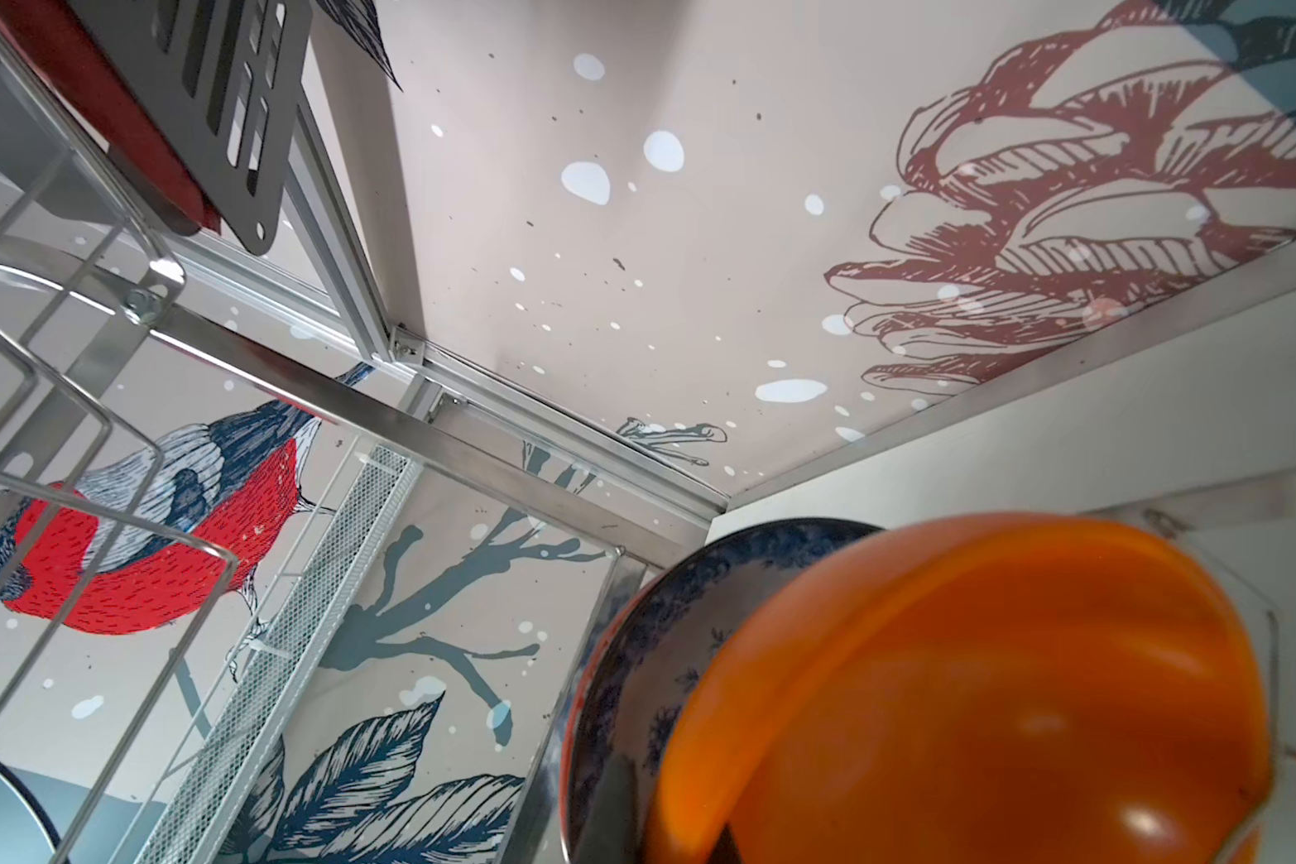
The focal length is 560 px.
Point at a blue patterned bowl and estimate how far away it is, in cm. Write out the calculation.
Position in the image: (656, 650)
Edge pixels: (560, 805), (791, 520)
Size in the image = √((791 − 560)² + (805 − 520)²) = 367 px
True size ≈ 8.6 cm
Distance = focal length × true size / size in the image = 560 × 8.6 / 367 = 13.1 cm
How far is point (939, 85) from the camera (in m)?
0.215
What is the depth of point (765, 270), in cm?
33.7
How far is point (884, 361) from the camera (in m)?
0.357
